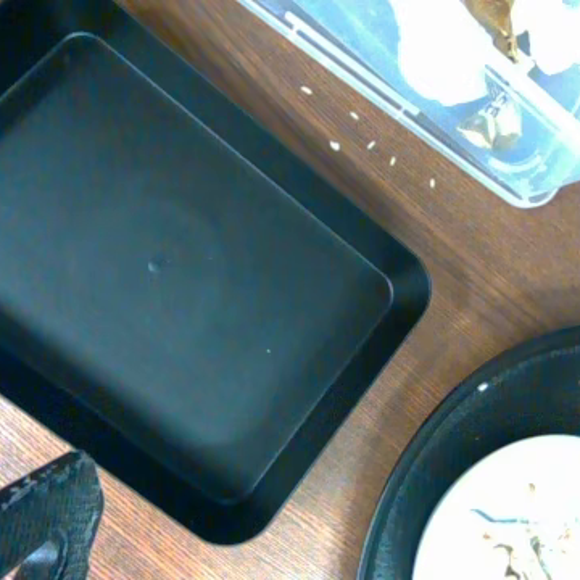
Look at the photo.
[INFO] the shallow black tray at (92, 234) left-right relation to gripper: Left
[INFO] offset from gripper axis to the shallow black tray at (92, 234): 15.1 cm to the left and 3.0 cm down
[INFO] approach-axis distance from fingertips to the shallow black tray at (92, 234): 21.0 cm
